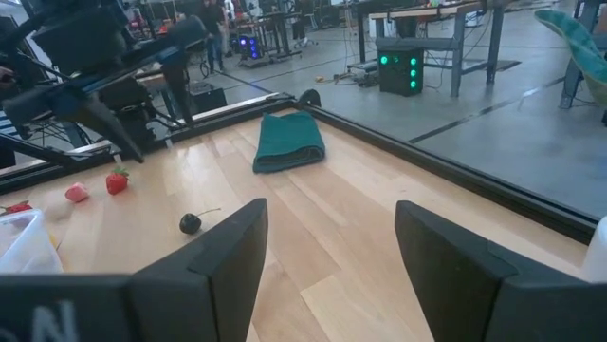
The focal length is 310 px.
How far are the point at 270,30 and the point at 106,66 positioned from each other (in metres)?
4.734

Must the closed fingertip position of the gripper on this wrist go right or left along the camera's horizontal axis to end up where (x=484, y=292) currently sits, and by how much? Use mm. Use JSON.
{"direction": "right", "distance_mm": 26}

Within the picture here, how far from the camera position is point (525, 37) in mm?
3661

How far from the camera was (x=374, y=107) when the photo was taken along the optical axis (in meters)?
3.074

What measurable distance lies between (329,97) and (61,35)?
3529mm

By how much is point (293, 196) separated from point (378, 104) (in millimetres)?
2941

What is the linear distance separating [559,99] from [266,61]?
140.49 inches

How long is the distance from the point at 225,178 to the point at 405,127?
7.469 feet

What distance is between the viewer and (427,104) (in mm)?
2910

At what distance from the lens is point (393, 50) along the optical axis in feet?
10.299

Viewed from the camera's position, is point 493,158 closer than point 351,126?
No

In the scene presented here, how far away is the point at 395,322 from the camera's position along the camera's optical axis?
23.8cm

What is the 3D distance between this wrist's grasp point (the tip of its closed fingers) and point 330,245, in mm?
227

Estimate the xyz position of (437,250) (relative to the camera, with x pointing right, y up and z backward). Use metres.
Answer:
(0.034, -0.021, -0.078)

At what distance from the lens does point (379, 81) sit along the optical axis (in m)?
3.401

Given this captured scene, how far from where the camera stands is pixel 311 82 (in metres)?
3.761

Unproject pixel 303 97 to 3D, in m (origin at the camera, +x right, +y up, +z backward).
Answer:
(0.001, 0.175, -0.757)

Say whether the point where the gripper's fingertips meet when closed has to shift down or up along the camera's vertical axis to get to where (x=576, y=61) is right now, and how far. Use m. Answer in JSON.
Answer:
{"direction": "up", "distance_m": 0.062}

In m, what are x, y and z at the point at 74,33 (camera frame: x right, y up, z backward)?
(-0.171, 0.101, -0.228)

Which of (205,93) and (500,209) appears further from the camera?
(205,93)

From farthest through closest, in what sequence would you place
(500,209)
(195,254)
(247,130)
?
(247,130) → (500,209) → (195,254)

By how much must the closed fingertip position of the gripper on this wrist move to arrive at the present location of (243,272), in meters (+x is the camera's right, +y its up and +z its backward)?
(-0.026, -0.008, 0.029)

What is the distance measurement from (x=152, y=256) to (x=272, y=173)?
210mm

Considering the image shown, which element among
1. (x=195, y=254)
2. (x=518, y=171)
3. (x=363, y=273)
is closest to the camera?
(x=195, y=254)

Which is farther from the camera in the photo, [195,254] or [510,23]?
[510,23]

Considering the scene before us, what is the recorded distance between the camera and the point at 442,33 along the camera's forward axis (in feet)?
10.167

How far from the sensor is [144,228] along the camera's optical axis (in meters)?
0.410
